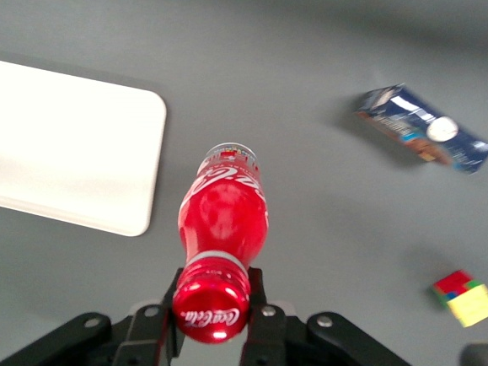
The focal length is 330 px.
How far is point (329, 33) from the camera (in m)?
0.526
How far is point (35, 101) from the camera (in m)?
0.582
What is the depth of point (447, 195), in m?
0.557
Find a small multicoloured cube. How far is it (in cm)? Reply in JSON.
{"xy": [465, 298], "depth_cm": 52.8}
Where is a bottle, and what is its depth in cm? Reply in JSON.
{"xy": [224, 212], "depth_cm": 16.7}
